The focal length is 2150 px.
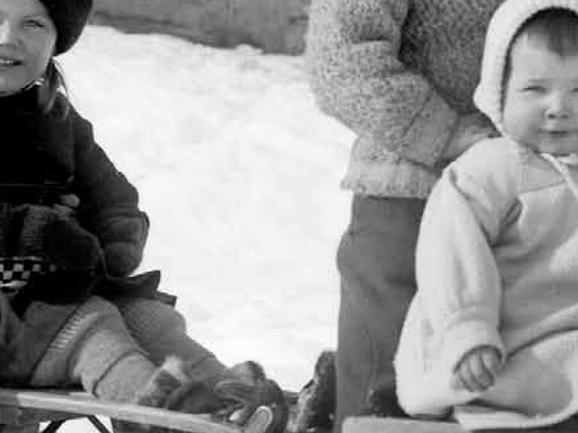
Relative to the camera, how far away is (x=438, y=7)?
12.9ft

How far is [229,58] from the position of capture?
871 centimetres

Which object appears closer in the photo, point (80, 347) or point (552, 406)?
point (552, 406)

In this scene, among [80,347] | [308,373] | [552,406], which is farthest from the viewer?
[308,373]

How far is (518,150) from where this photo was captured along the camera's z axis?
12.1 feet

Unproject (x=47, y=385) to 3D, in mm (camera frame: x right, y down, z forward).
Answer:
(-460, 322, 4146)

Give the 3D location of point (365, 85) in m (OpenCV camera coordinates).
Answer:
(0.14, -0.23, 3.84)

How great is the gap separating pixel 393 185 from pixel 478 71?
27 cm

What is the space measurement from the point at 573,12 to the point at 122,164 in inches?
161

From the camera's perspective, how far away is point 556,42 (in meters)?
3.63

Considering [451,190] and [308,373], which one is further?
[308,373]

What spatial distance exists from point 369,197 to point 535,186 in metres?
0.41

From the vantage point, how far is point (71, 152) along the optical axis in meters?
4.34

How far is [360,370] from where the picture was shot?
3.92 meters

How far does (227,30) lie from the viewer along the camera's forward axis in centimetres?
902

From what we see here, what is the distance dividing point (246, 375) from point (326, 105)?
52cm

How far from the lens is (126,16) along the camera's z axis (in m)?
9.00

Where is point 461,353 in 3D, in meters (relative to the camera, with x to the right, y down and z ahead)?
(0.28, 0.22, 3.51)

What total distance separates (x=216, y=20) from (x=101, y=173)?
4641mm

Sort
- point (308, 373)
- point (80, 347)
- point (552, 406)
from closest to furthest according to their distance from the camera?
1. point (552, 406)
2. point (80, 347)
3. point (308, 373)

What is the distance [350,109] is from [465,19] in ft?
0.91

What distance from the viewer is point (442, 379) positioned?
3547 millimetres
